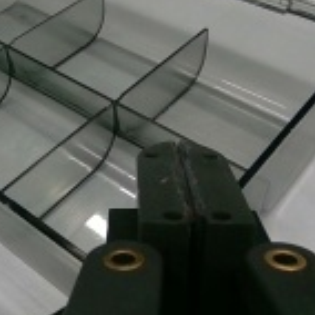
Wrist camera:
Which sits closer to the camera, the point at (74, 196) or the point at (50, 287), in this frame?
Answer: The point at (50, 287).
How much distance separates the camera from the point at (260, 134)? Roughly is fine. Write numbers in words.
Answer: Twenty centimetres.
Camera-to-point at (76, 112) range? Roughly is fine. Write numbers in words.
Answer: Twenty centimetres.
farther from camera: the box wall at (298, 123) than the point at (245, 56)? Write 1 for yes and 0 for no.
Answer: 0
